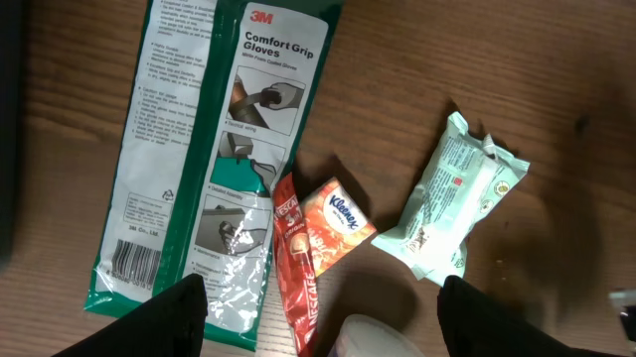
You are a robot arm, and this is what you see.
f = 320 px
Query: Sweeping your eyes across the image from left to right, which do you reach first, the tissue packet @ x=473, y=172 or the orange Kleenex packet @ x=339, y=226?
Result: the orange Kleenex packet
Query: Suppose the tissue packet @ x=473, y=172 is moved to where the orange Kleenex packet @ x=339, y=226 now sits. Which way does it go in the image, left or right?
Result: left
